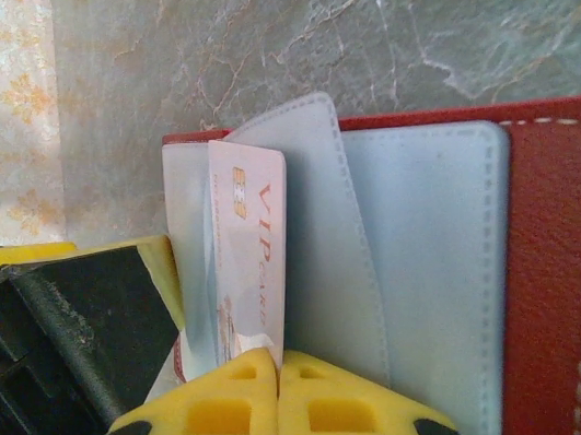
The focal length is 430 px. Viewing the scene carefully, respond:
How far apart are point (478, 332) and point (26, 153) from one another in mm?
591

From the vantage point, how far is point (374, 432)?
0.214 ft

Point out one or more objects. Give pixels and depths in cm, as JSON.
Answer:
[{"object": "card holder", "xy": [572, 281], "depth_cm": 5.2}, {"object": "credit card", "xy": [248, 248], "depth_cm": 9.9}]

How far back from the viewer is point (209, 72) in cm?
14.4

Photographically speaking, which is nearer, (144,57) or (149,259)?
(149,259)

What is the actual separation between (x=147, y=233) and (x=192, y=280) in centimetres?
8.3

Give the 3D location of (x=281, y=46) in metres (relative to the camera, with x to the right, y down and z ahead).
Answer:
(-0.002, -0.043, 0.107)

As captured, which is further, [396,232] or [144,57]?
[144,57]

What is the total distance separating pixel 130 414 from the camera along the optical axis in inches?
2.59

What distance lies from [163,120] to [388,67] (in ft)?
0.432

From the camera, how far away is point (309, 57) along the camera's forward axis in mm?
99

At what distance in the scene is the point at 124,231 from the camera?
267 mm

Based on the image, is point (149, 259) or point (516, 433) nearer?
point (516, 433)

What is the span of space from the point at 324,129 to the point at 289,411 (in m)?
0.050

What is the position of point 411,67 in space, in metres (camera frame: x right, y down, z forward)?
(0.021, -0.026, 0.075)

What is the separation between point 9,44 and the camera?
0.494 metres

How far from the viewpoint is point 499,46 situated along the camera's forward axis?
6.2 centimetres

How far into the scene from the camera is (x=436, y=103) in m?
0.072
